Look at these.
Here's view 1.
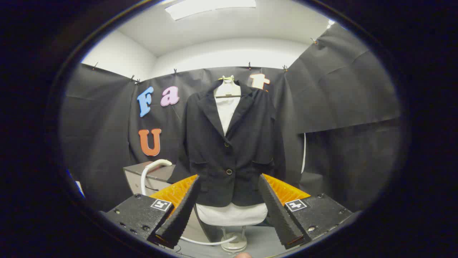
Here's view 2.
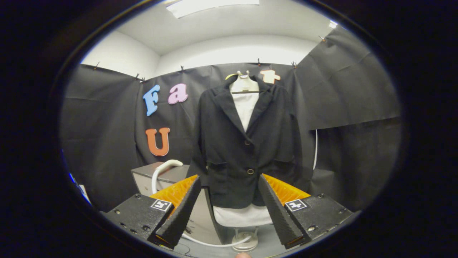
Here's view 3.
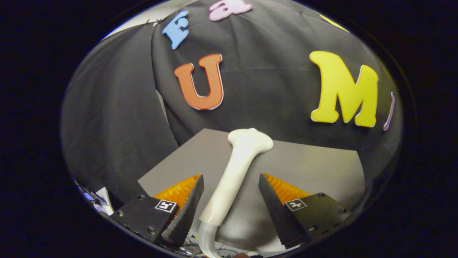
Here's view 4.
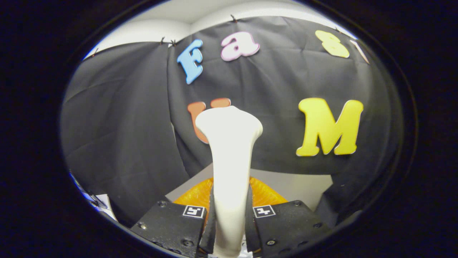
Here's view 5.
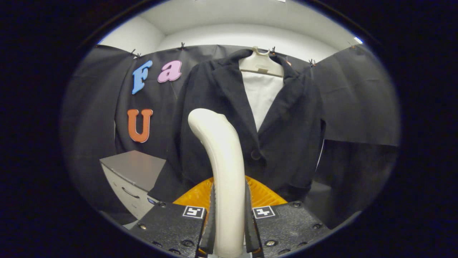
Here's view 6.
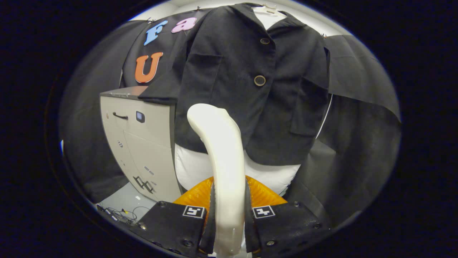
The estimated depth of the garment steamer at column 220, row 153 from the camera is 10.9 centimeters.
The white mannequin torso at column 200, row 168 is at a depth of 25.9 centimeters.
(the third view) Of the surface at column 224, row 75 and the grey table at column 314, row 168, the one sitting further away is the surface at column 224, row 75.
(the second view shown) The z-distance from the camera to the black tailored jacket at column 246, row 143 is 43.1 centimeters.
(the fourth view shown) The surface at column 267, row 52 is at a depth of 41.9 centimeters.
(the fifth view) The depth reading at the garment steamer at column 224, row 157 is 10.9 centimeters.
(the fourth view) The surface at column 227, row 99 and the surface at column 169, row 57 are 65.5 centimeters apart.
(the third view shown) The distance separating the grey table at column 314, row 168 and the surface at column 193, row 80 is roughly 57.5 centimeters.
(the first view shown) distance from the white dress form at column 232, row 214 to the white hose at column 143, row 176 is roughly 51.4 centimeters
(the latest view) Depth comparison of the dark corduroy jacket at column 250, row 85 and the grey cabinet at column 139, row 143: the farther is the grey cabinet.
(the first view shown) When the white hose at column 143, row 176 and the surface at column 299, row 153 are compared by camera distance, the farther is the surface at column 299, row 153.
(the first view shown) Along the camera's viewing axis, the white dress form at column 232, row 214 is 39.2 centimeters out.
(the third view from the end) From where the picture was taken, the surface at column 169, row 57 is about 60.2 centimeters away.
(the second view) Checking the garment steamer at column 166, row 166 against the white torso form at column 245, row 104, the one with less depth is the white torso form.
